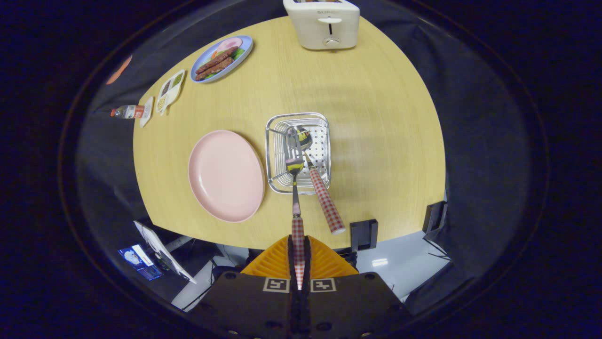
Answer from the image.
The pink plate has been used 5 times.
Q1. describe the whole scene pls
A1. A wide-angle camera looks over a light wood table surrounded by dark sheeting. On it are an empty pink plate, a bluish plate of food, a metal wire basket and a white appliance at the far edge. A gripper with orange fingers holds a utensil with a checkered handle toward the basket.

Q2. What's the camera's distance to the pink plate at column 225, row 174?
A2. 28.8 centimeters

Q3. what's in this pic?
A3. A fisheye view of a light wooden table with plates, a wire basket and a white toaster-like appliance, with a gripper holding a utensil at the bottom.

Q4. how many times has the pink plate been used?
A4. The pink plate has been used 5 times.

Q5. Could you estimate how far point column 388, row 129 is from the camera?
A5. 23.8 centimeters

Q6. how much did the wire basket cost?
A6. Can't tell from the photo.

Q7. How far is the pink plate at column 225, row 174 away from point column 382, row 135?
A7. 32.0 centimeters

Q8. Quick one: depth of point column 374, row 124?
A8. 24.0 centimeters

